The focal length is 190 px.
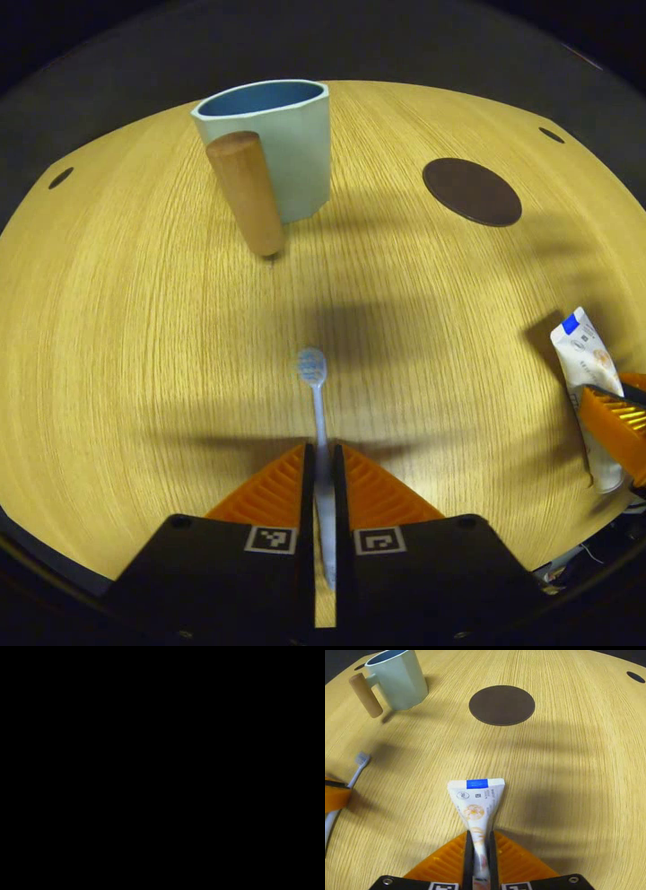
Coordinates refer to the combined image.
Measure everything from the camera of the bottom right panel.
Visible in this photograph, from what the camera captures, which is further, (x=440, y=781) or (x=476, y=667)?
(x=476, y=667)

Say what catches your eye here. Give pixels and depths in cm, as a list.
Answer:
- white toothpaste tube [477,800]: 15.1 cm
- cup [397,677]: 19.3 cm

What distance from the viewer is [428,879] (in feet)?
0.263

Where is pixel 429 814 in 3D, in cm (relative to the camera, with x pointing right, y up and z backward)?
(-5.4, -5.0, -16.7)

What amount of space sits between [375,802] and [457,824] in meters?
0.098

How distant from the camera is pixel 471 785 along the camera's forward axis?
16.1 centimetres

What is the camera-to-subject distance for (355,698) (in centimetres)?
29.4

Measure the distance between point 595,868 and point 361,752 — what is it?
0.321 metres

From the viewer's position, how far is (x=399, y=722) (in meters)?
0.234

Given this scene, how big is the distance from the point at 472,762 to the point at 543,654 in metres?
0.339

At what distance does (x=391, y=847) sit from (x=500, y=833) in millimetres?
110

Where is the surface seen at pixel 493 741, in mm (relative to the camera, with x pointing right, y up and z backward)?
(8, 36, -203)

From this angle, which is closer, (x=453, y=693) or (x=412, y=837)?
(x=412, y=837)

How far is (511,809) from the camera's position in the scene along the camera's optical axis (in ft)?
0.537

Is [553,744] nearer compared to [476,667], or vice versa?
[553,744]

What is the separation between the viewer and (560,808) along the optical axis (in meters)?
0.160

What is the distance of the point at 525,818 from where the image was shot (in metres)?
0.158

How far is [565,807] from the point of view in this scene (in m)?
0.160
